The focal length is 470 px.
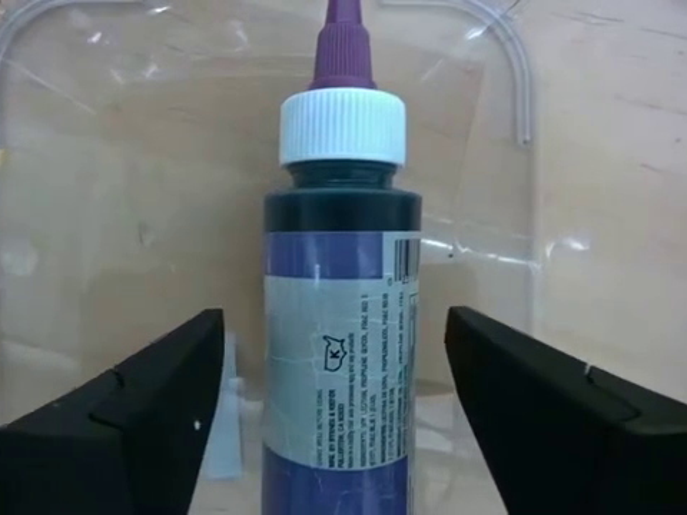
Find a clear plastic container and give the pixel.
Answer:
(498,170)

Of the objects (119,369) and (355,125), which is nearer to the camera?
(119,369)

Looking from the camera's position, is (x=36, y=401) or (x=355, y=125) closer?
(x=355, y=125)

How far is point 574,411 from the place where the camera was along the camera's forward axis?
6.8 centimetres

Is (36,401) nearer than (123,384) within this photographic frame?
No

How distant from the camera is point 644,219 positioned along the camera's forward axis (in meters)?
0.140

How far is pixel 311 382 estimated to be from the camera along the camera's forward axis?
9.1 centimetres

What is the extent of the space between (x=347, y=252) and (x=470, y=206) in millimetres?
55

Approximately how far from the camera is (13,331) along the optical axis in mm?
112

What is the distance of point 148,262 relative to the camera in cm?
11.7

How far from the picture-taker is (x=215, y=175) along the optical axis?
11.8cm

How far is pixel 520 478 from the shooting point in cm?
8.2

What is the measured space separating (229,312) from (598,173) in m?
0.109

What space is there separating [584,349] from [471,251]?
0.146 feet

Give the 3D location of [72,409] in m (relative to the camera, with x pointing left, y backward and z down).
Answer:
(0.036, -0.058, 0.020)

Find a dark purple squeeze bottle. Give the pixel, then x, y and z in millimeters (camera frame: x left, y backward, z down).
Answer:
[339,322], at (1, -89, 12)

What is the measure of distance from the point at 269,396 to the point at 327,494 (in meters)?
0.022

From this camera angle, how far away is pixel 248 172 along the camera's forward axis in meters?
0.120

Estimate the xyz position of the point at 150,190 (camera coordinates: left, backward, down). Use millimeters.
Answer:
(49, -116, -17)
